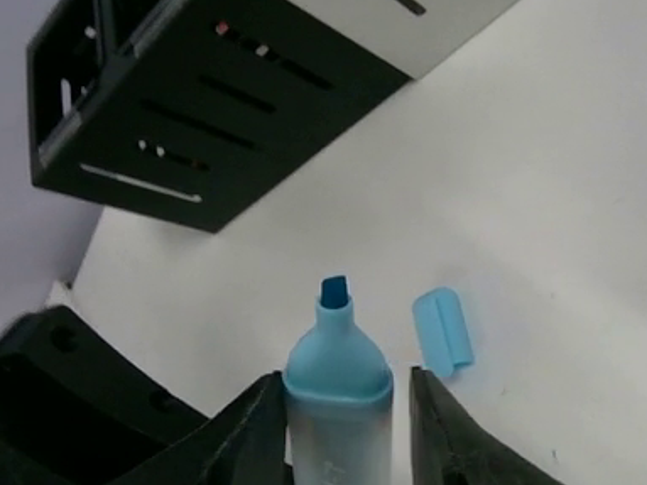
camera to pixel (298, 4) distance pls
approx. 314 millimetres

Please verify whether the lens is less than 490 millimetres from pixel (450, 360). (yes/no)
yes

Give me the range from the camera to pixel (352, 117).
approx. 399 millimetres

